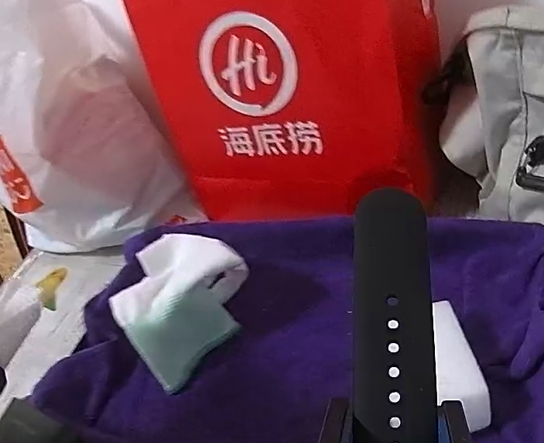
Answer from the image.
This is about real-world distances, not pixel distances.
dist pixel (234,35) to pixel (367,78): 4.2 inches
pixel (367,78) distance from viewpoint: 12.4 inches
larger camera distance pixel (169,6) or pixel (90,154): pixel (90,154)
